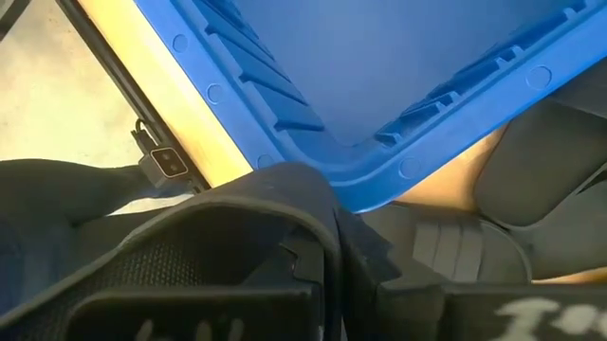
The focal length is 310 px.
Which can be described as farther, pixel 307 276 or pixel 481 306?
pixel 307 276

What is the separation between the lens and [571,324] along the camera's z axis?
35mm

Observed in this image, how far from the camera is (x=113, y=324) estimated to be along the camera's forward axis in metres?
0.037

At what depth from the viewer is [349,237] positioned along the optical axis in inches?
3.07

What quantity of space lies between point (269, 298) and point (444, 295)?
23 millimetres

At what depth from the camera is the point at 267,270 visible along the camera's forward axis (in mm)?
61

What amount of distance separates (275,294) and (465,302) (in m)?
0.022

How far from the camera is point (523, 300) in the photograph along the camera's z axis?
34 millimetres

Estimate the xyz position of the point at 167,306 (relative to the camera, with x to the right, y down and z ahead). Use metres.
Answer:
(-0.016, 0.016, 0.036)

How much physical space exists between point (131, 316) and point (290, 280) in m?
0.028

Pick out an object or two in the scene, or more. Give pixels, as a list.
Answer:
- black strap (237, 227)

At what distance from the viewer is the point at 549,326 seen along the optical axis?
3.5 centimetres

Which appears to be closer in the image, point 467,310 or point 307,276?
point 467,310

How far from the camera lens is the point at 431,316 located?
43mm

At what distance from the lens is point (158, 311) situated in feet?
0.118

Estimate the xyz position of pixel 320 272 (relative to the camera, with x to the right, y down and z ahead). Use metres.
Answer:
(0.004, 0.021, 0.061)

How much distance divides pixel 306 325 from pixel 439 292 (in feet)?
0.061
